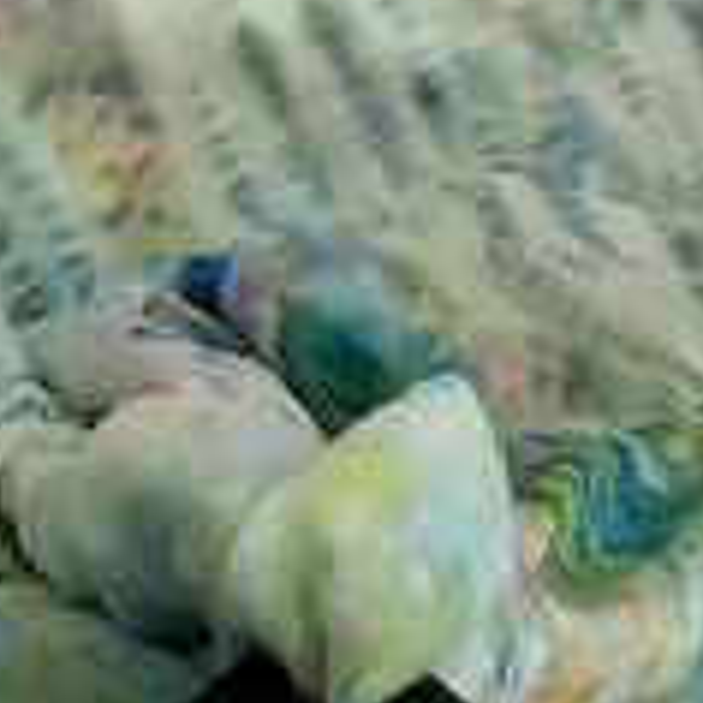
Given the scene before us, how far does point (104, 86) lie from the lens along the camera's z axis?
50.9cm

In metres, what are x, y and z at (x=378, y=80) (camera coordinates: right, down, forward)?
(0.010, -0.107, 0.575)

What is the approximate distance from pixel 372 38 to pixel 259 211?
9.0 cm

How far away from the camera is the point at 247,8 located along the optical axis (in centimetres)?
54.5

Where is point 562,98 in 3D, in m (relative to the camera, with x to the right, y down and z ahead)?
(0.090, -0.108, 0.623)

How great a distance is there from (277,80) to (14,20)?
104mm

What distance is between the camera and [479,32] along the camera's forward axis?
603 millimetres

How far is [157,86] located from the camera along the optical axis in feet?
1.71

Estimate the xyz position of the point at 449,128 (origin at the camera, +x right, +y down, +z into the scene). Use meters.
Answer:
(0.040, -0.090, 0.591)

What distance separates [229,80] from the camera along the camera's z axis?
53.8 cm

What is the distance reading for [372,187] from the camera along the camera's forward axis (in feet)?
1.86

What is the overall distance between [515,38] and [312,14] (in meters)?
0.10

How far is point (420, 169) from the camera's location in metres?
0.58

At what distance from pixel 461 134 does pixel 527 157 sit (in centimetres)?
3.3

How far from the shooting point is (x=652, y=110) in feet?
2.13

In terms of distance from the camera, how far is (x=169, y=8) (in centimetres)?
52.6
